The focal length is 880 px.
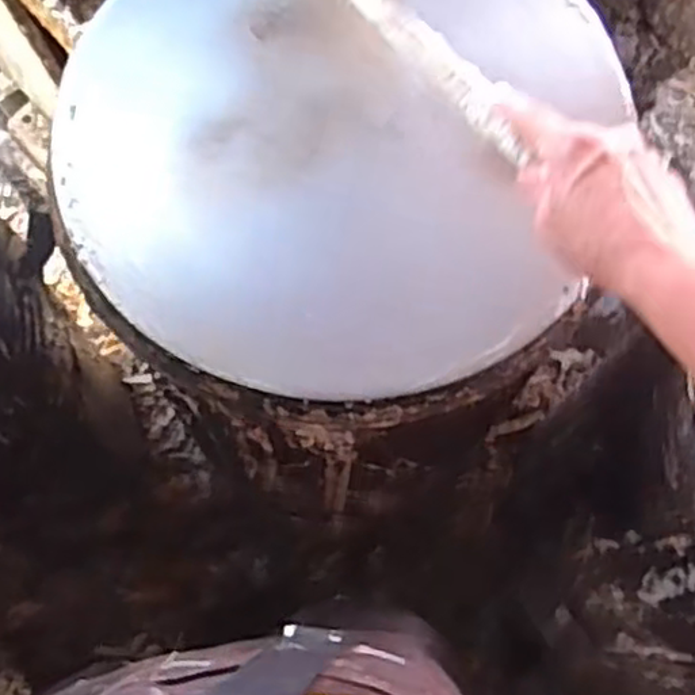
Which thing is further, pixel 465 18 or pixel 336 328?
pixel 465 18

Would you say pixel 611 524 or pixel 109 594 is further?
pixel 109 594

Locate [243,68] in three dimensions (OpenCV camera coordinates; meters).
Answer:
(-0.069, -0.185, 0.571)

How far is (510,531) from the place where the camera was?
3.551ft

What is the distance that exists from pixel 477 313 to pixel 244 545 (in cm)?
67.7

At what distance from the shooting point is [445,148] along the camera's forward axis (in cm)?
54.8

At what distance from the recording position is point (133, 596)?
1150 millimetres

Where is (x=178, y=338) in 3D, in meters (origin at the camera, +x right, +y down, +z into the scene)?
(-0.103, -0.006, 0.529)

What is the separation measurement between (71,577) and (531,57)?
2.762 feet

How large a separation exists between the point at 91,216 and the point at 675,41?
2.988ft

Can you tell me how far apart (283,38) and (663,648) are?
1.850 ft

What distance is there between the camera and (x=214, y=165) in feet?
1.802

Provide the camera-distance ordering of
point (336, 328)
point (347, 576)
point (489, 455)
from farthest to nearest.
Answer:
1. point (347, 576)
2. point (489, 455)
3. point (336, 328)

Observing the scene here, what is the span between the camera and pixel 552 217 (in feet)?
1.438

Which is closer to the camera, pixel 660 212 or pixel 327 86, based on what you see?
pixel 660 212

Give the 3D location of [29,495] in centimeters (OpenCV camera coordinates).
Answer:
(-26.6, 12.3, 73.1)

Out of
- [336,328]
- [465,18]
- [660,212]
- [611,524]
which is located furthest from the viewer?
[611,524]

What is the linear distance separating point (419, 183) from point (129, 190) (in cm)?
18.4

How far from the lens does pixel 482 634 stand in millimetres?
1169

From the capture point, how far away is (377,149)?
0.553 meters

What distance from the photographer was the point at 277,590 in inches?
46.94

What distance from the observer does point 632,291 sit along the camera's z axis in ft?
1.324

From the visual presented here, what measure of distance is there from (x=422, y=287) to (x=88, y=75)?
265 millimetres
